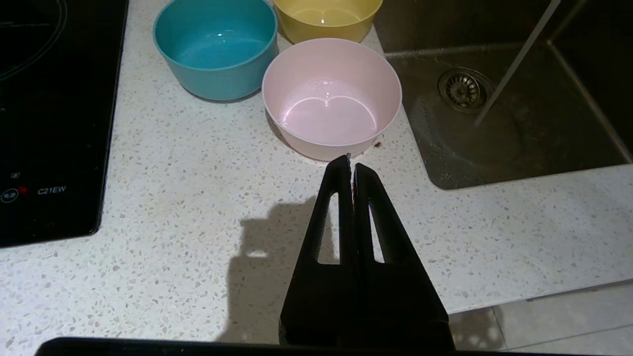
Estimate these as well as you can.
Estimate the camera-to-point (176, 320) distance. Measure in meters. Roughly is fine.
0.23 m
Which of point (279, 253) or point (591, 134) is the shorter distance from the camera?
point (279, 253)
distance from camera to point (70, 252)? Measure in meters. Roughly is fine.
0.25 m
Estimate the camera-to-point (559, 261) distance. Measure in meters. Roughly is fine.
0.26 m
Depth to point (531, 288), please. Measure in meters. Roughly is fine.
0.25 m
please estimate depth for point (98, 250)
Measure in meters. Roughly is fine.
0.25 m
